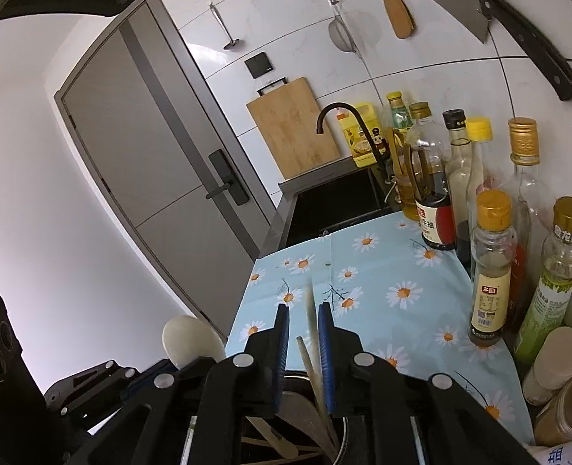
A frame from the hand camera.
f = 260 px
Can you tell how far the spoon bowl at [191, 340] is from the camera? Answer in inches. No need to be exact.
roughly 5in
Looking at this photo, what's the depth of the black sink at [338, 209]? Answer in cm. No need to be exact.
roughly 79cm
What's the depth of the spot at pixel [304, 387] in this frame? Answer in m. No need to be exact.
roughly 0.17m
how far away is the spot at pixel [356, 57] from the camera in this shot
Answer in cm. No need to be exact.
roughly 79cm
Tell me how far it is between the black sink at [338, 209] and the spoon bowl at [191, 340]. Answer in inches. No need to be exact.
roughly 28in
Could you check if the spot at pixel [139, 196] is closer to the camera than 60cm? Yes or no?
no
